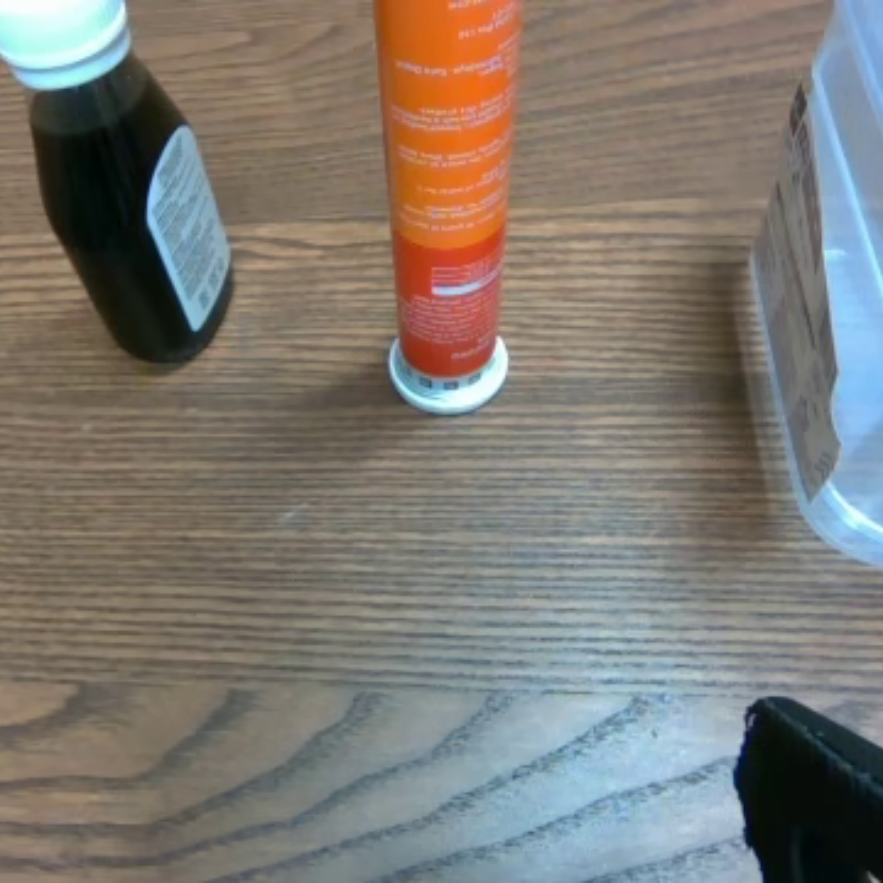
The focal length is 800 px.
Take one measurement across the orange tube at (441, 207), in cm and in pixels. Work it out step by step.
True size ≈ 2.5 cm
Edges: (391, 207), (506, 207)
Size in the image = 506 - 391 = 115 px
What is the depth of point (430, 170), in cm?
16.1
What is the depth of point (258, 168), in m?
0.296
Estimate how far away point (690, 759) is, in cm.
17.5
